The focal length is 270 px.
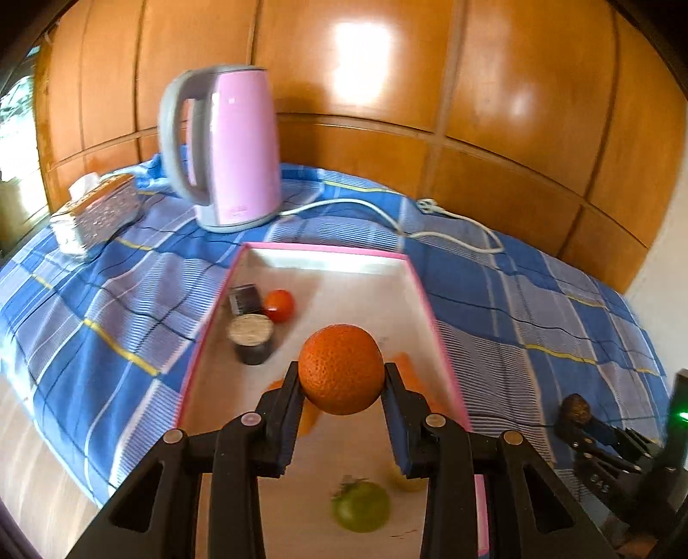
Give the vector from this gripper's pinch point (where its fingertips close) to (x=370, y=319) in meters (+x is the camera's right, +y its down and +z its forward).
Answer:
(0.028, -0.016, 0.124)

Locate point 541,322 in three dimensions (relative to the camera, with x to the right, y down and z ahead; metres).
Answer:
(0.283, 0.033, 0.296)

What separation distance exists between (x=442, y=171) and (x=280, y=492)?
1.792 ft

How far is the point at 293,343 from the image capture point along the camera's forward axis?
0.221 meters

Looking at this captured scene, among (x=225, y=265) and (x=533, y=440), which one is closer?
(x=533, y=440)

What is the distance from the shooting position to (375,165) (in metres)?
0.470

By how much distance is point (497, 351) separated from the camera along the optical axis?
24.8 centimetres

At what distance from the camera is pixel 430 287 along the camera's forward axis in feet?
1.030

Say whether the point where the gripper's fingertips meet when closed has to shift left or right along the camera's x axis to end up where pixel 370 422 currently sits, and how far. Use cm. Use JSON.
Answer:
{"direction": "right", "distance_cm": 2.1}

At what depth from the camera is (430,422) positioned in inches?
2.85

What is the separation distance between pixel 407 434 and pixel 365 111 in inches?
20.25

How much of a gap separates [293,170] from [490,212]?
0.419 meters

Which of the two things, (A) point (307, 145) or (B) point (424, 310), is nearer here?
(B) point (424, 310)

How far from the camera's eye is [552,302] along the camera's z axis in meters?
0.337

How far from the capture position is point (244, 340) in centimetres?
18.5

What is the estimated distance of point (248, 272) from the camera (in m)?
0.280

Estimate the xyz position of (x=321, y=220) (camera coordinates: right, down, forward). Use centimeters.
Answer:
(-2.9, -11.4, 37.2)

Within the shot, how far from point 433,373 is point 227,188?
1.071 feet

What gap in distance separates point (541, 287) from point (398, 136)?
377 millimetres

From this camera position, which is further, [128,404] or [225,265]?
[225,265]

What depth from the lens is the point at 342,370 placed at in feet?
0.311

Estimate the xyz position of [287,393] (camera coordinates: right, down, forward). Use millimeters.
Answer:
(-19, 34, 89)

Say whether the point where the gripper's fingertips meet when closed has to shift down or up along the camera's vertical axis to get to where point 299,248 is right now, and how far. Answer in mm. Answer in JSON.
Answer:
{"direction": "up", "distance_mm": 91}

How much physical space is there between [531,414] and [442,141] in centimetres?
47.2

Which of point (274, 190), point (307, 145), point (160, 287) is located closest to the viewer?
point (160, 287)

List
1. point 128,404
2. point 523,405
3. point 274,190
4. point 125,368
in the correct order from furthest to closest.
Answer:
1. point 274,190
2. point 523,405
3. point 125,368
4. point 128,404

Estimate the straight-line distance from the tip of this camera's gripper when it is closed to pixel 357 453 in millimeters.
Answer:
75
